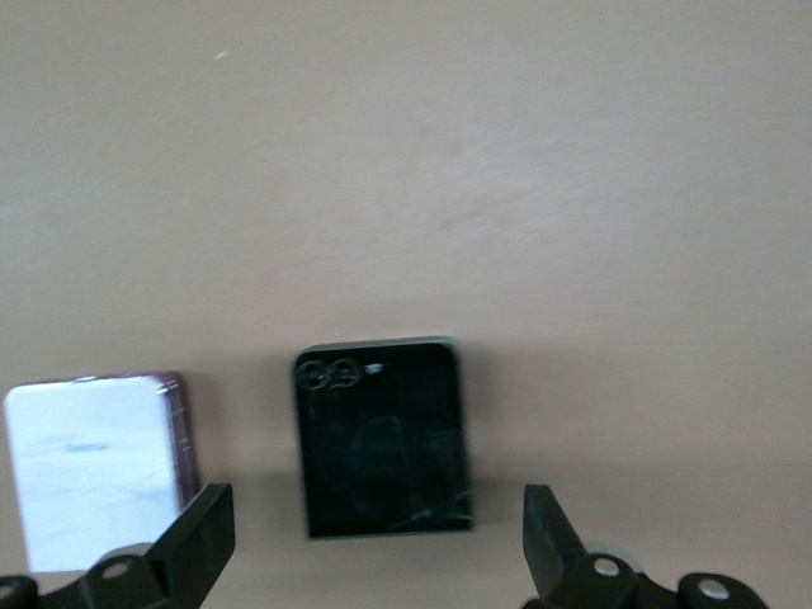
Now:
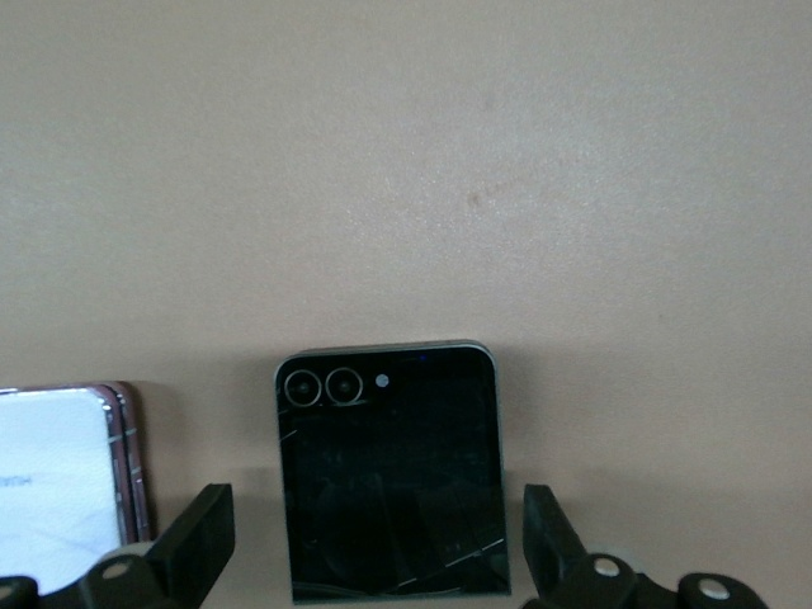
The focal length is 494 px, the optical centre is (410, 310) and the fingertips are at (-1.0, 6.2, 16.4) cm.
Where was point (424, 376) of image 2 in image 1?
[406, 364]
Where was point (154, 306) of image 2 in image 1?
[191, 310]
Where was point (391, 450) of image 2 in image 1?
[382, 421]
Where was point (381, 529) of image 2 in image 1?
[375, 484]
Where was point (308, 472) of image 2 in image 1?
[320, 440]
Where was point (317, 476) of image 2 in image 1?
[328, 443]
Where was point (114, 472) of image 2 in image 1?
[169, 441]
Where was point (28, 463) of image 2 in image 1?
[104, 434]
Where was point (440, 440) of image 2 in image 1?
[420, 415]
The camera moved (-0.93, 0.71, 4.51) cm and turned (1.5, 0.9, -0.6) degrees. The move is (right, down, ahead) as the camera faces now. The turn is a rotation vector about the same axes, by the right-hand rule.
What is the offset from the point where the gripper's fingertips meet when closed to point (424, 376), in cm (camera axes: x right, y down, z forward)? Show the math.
Match in image 1: (406, 364)
Lens distortion: small
Without the rotation = (406, 364) rotated by (-1.5, -0.9, 0.6) degrees = (398, 377)
Shift in x = 398 - 424 = -26 px
Pixels from centre = 398 - 410 = -12 px
Depth = (focal length * move right - pixels from centre * move ahead) / shift = (494 * (-0.93) - (-12) * 4.51) / (-26) = (-459.42 - (-54.12)) / (-26) = -405.3 / (-26) = 15.6 cm
Right of the camera = (x - centre x) * depth / focal length = (424 - 410) * 15.6 / 494 = 0.4 cm
Down from the camera = (y - centre y) * depth / focal length = (376 - 310) * 15.6 / 494 = 2.1 cm
From the fingertips = (right, down, depth) - fingertips = (0.4, 2.1, 15.6) - (-1.0, 6.2, 16.4) = (1.4, -4.1, -0.8) cm
Between the fingers? no
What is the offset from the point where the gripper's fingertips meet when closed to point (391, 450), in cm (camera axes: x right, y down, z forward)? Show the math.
Match in image 1: (382, 421)
Lens distortion: small
Without the rotation = (382, 421) rotated by (-1.5, -0.9, 0.6) degrees = (373, 434)
Shift in x = 373 - 391 = -18 px
Pixels from centre = 373 - 410 = -37 px
Depth = (focal length * move right - pixels from centre * move ahead) / shift = (494 * (-0.93) - (-37) * 4.51) / (-18) = (-459.42 - (-166.87)) / (-18) = -292.55 / (-18) = 16.3 cm
Right of the camera = (x - centre x) * depth / focal length = (391 - 410) * 16.3 / 494 = -0.6 cm
Down from the camera = (y - centre y) * depth / focal length = (450 - 310) * 16.3 / 494 = 4.6 cm
From the fingertips = (right, down, depth) - fingertips = (-0.6, 4.6, 16.3) - (-1.0, 6.2, 16.4) = (0.4, -1.6, -0.1) cm
Between the fingers? maybe
